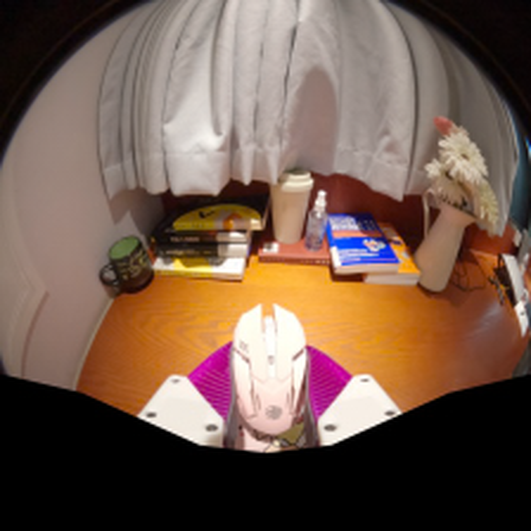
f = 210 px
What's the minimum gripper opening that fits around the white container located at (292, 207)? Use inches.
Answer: 2.7
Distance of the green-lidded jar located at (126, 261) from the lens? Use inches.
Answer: 13.5
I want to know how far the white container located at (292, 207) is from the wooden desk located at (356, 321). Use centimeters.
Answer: 25.3
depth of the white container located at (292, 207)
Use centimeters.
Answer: 40.6
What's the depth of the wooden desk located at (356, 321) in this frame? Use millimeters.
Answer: 341
